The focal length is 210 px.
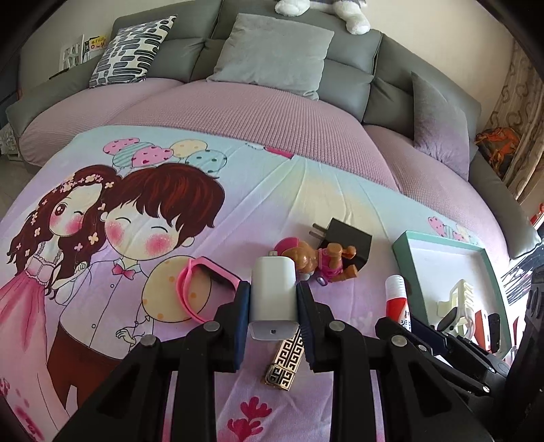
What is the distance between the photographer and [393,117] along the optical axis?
68.7 centimetres

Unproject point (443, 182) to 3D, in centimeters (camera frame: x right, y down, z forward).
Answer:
(53.6, -16.1, 47.3)

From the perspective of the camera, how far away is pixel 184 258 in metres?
0.18

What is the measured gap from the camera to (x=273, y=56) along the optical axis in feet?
1.74

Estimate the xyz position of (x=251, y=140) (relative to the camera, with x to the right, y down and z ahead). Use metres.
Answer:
(-0.036, -0.172, 0.357)

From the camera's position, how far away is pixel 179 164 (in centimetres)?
25.1

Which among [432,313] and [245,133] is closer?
[432,313]

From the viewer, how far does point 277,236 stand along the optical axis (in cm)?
21.6

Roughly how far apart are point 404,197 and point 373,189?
0.09m

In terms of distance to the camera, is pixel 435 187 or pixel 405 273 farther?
pixel 435 187

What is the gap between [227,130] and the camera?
36.5cm

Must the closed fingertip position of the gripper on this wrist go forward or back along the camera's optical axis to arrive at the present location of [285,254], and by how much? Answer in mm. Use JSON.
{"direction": "forward", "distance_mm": 38}

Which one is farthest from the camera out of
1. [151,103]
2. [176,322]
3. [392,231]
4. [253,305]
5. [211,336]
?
[151,103]

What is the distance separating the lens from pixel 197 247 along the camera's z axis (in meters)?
0.19

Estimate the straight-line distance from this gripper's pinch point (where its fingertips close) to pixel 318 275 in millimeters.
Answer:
67

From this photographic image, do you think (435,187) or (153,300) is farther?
(435,187)

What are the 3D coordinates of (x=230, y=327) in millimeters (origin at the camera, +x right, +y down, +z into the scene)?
(-17, 39, 81)

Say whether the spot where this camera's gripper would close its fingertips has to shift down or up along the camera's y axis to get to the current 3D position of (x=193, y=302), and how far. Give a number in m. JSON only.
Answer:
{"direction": "down", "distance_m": 0.022}

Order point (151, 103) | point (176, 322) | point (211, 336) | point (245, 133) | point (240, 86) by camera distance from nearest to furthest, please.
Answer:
1. point (211, 336)
2. point (176, 322)
3. point (245, 133)
4. point (151, 103)
5. point (240, 86)

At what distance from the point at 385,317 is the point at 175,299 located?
17.1 centimetres

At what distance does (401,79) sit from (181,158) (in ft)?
3.34

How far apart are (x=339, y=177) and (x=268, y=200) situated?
0.14 m

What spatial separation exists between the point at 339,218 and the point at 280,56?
665mm

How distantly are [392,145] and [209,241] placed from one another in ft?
2.28

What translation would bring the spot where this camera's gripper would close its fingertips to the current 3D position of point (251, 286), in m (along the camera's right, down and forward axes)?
(-0.012, -0.004, -0.011)

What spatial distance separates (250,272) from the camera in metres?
0.18

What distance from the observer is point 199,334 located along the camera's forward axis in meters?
0.07
